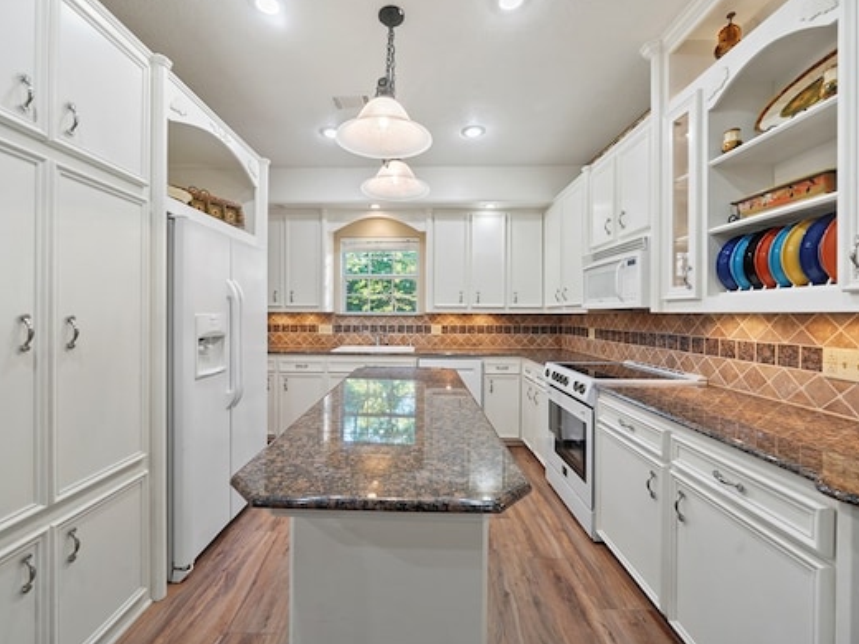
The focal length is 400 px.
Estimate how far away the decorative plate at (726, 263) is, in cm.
181.9
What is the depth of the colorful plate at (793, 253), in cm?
148.3
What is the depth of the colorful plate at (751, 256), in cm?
170.5
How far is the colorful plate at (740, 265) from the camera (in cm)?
173.7
